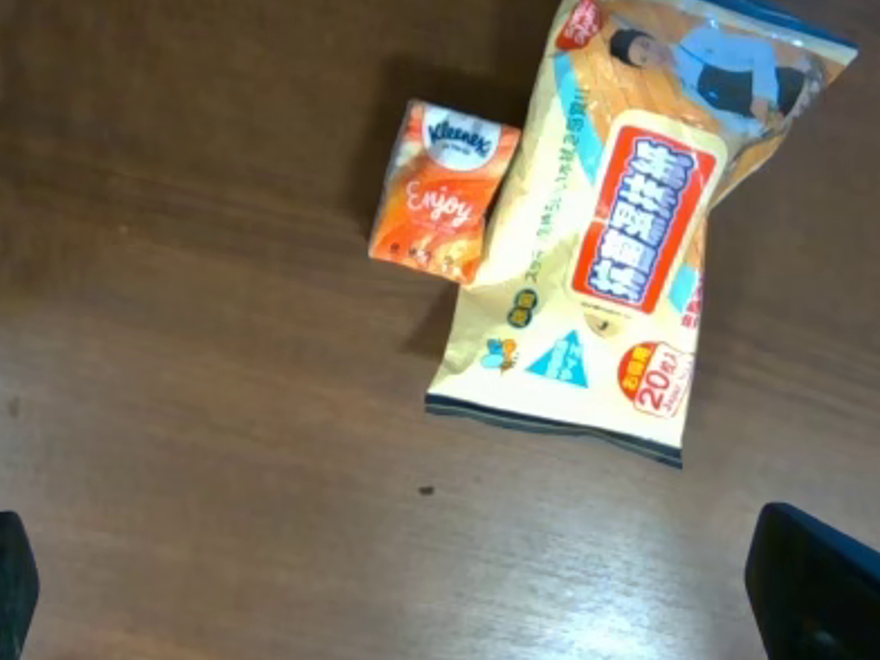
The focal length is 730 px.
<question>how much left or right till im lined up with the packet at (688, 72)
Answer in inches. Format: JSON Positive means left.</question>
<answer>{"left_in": -4.8}</answer>
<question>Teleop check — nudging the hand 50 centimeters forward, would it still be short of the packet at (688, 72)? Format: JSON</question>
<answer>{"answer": false}</answer>
